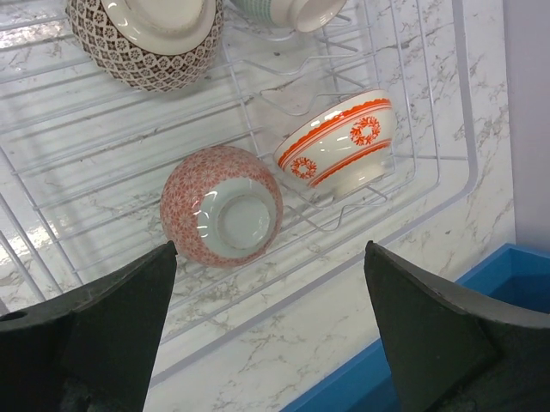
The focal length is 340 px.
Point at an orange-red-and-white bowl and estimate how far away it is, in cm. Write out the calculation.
Position in the image: (337, 152)
Opposite edges: (291, 175), (396, 120)
Size in pixels = √((396 − 291)² + (175 − 120)²) = 119 px
Physical size ≈ 9.6 cm
Distance from the camera = focal length × physical size / size in pixels = 340 × 9.6 / 119 = 27.4 cm
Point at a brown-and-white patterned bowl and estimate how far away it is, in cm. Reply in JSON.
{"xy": [155, 46], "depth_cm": 21.7}
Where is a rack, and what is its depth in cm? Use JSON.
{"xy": [92, 146], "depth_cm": 26.6}
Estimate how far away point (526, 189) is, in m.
0.569
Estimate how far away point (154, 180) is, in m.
0.311
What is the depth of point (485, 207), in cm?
55.8
